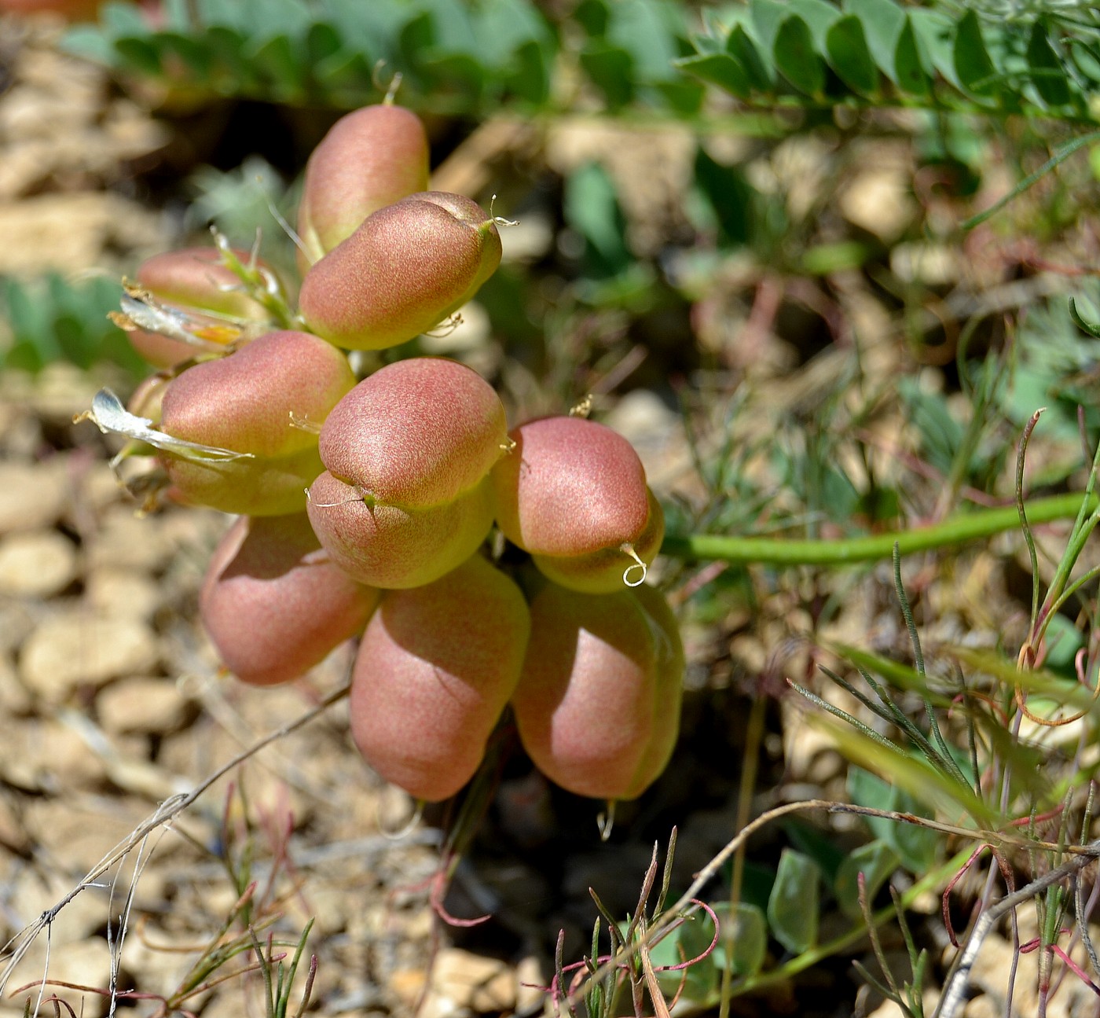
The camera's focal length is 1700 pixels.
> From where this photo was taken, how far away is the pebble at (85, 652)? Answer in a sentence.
I'd estimate 21.1 cm.
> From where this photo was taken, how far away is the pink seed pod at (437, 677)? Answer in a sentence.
I'd estimate 15.1 cm.
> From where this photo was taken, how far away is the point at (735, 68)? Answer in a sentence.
I'd estimate 18.2 cm.
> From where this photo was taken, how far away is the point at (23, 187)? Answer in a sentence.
I'd estimate 26.2 cm.
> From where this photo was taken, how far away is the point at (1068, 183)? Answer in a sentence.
I'd estimate 20.4 cm.
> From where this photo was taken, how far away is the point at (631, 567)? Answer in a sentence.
I'd estimate 14.7 cm.
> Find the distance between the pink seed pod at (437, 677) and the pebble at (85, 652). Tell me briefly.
Somewhere around 7.6 cm.
